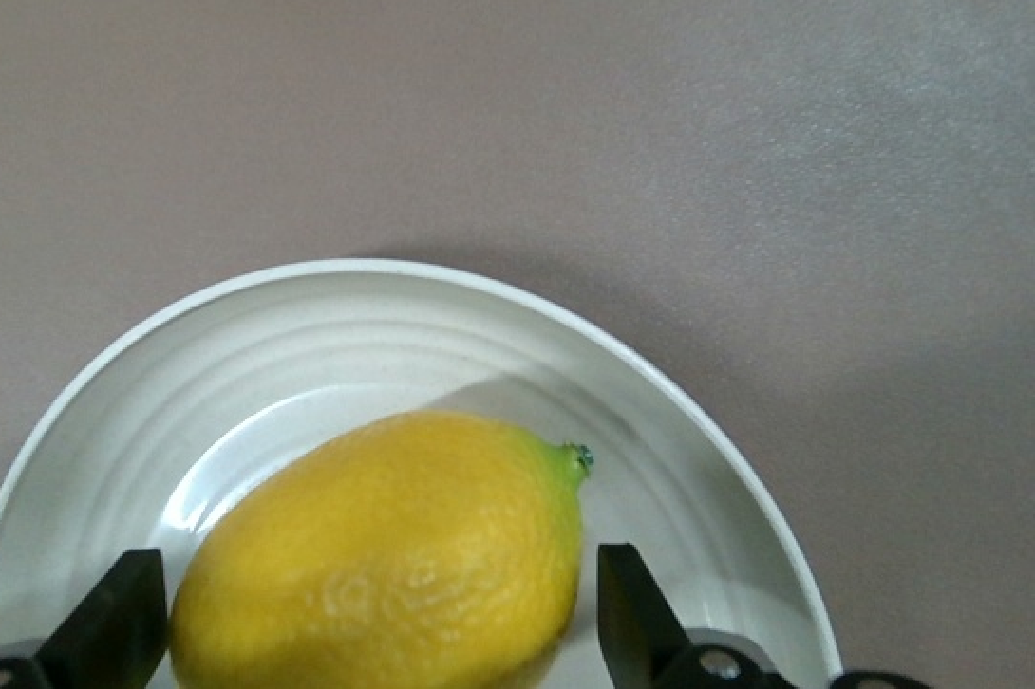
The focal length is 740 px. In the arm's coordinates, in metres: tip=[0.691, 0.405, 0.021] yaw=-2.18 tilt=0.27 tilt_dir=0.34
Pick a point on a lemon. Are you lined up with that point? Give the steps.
Lemon: pixel (382, 598)
Where the gripper would land: (383, 556)
Error right in the image ≈ 0.011 m
Error up in the image ≈ 0.005 m (measured parallel to the ground, though from here the point appears below the landing spot)
Image right, in the arm's axes = (cos(yaw), sin(yaw)) = (cos(-2.18), sin(-2.18)) = (-0.572, -0.820)
Image up, in the arm's axes = (-sin(yaw), cos(yaw)) = (0.820, -0.572)
Move = error right · image right + error up · image up = 0.011 · (-0.572, -0.820) + 0.005 · (0.820, -0.572) = (-0.002, -0.012) m
New position = tip + move = (0.691, 0.405) + (-0.002, -0.012) = (0.689, 0.393) m
Length of the move = √((-0.002)² + (-0.012)²) = 0.012 m
Lined up (within 0.02 m)? 0.012 < 0.02, so yes
